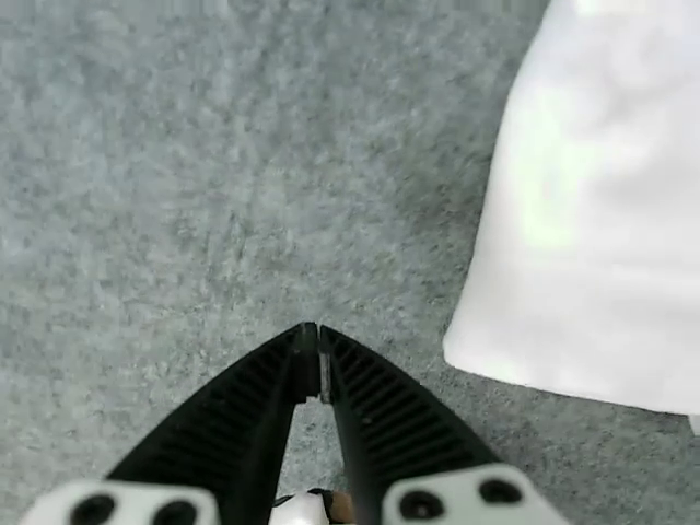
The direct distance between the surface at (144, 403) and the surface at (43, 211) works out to 8.3cm.
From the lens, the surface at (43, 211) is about 17.0cm away.
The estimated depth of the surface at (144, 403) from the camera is 20.0cm.
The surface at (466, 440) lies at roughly 8.7cm from the camera.
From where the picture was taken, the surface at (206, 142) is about 16.1cm away.
